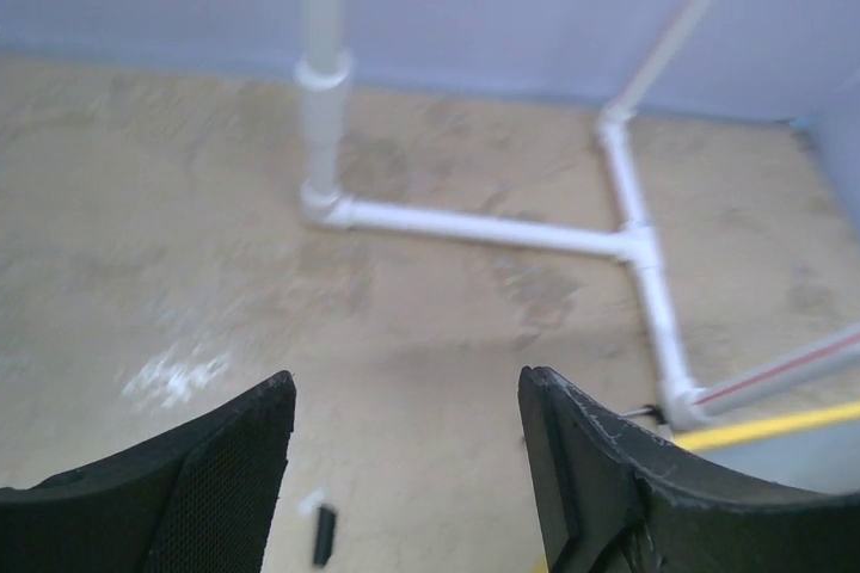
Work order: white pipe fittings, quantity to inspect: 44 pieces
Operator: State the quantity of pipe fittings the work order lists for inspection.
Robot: The work order lists 44 pieces.
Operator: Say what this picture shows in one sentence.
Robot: A blurry view past two dark gripper fingers shows white pipes joined together on a stained, tan floor beside a pale bluish wall.
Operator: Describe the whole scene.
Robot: White pipes run across a worn, tan floor with darker patches and a whitish mark, and some of them rise from it near a pale bluish wall. Two dark gripper fingers reach in from the bottom, with a small black object on the floor between them. At the lower right is part of something grey with a yellow edge.
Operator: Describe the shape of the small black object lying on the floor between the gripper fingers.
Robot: It is a short, narrow, elongated block.
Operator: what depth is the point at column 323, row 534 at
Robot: 388 mm.
